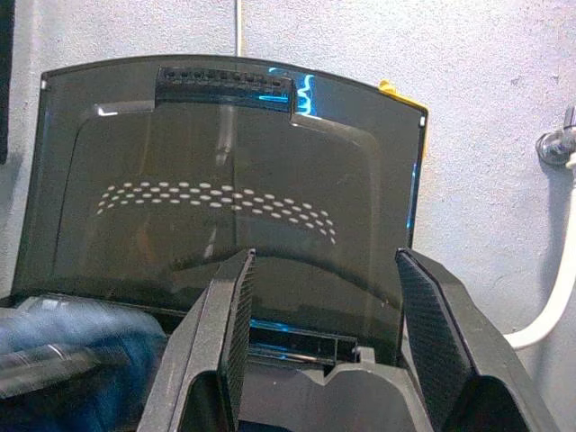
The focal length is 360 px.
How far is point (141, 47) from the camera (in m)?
0.576
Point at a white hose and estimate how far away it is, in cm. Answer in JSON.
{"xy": [541, 328], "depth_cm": 39.8}
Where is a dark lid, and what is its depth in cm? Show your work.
Position in the image: (176, 162)
Opposite edges: (34, 158), (412, 227)
Apparent span = √((412 - 34)² + (227 - 158)²) = 384 px
Physical span ≈ 42.0 cm
Depth = focal length × physical span / apparent span = 360 × 42.0 / 384 = 39.4 cm
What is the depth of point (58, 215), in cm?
40.2
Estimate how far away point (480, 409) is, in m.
0.070
